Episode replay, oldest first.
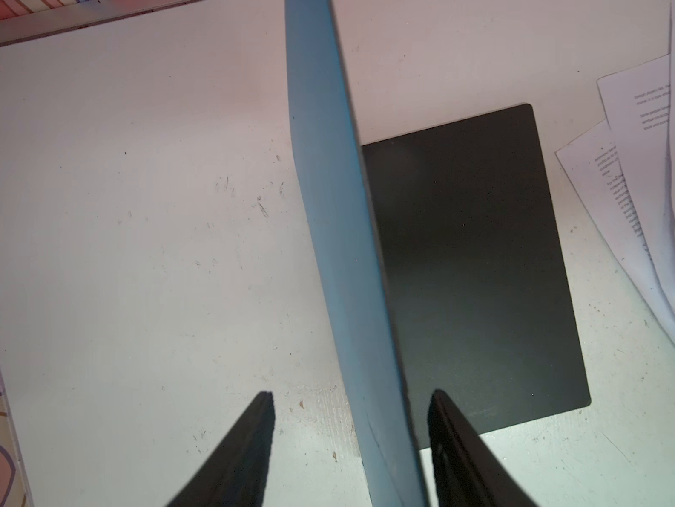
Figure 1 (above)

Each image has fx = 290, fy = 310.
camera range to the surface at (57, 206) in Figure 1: 30.6 cm
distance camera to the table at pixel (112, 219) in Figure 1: 30.5 cm
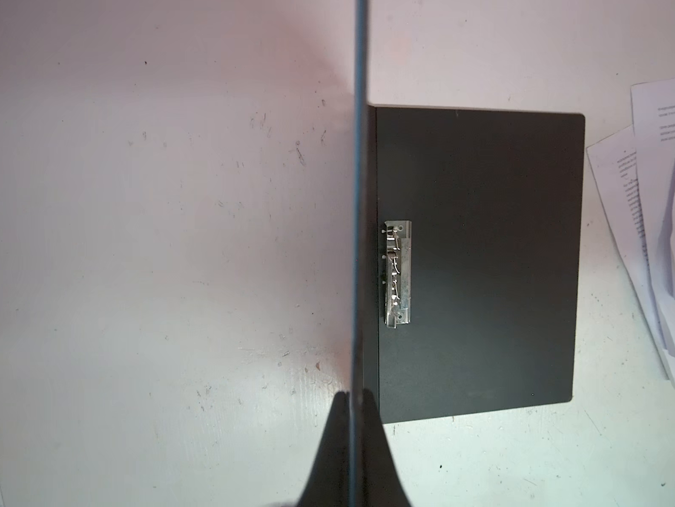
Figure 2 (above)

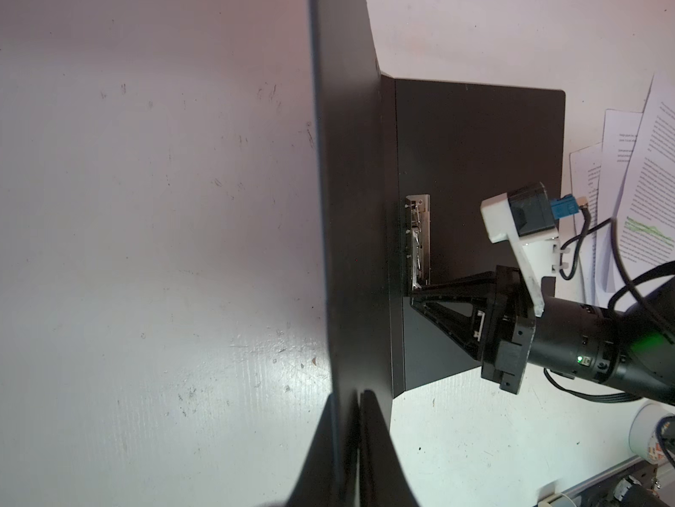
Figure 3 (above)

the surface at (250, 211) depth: 24.6 cm
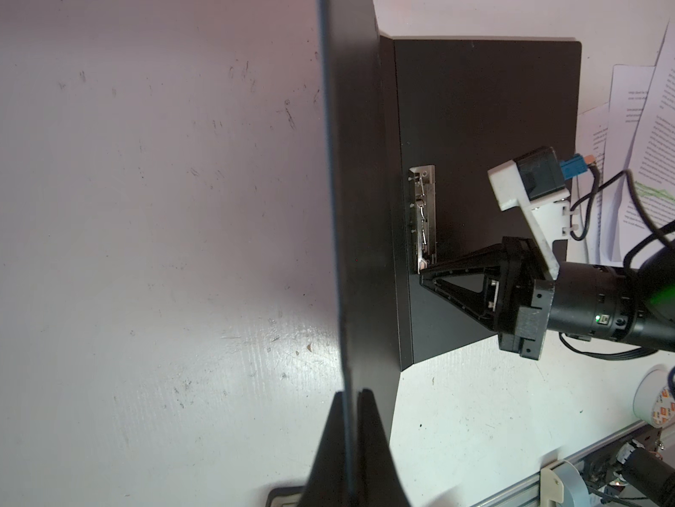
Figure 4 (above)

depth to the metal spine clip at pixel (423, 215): 28.5 cm
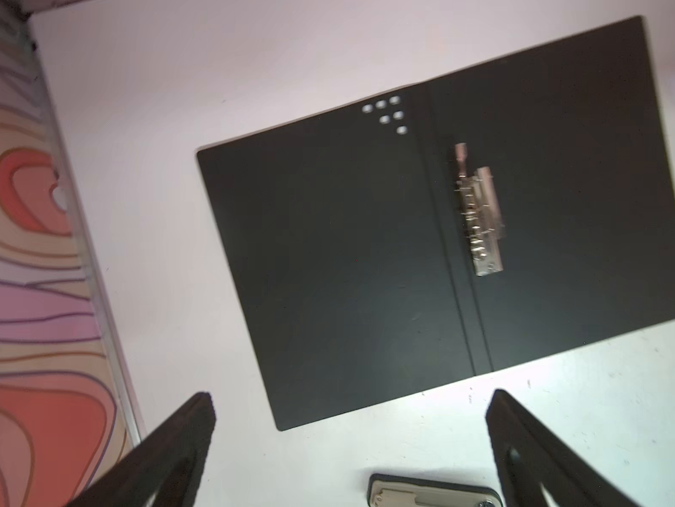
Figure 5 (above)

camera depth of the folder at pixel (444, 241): 31.1 cm
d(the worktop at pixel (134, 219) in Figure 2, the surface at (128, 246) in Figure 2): 2.4 cm
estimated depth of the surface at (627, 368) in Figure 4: 47.1 cm
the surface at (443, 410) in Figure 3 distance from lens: 34.9 cm
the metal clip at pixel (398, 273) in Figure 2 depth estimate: 29.8 cm
